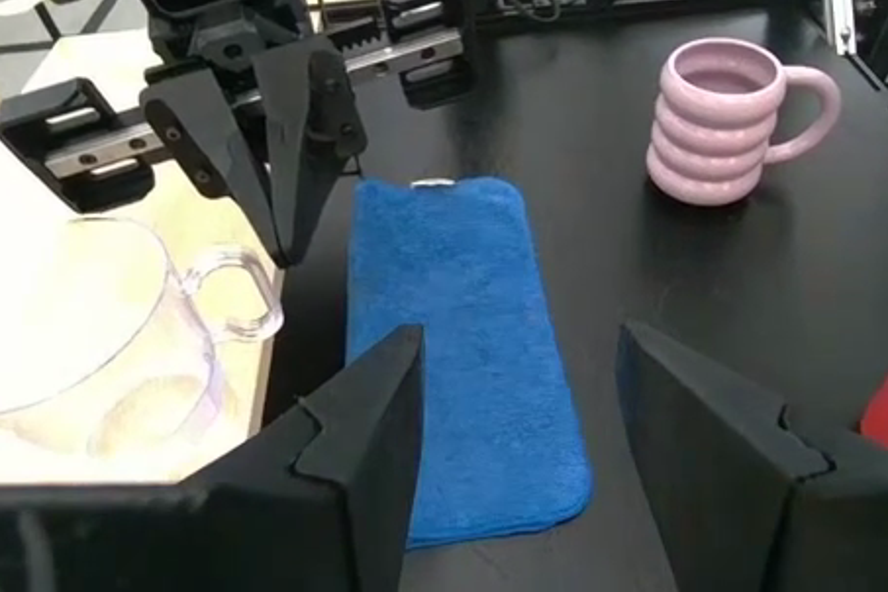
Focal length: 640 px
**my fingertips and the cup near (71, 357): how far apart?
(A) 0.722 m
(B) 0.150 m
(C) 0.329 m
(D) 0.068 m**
(B) 0.150 m

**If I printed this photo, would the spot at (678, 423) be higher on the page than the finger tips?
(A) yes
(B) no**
(B) no

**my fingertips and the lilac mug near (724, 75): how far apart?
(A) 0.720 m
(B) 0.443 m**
(B) 0.443 m

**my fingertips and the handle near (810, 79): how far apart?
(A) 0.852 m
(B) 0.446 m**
(B) 0.446 m

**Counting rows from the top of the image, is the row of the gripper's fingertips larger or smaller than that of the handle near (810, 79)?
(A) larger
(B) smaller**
(A) larger

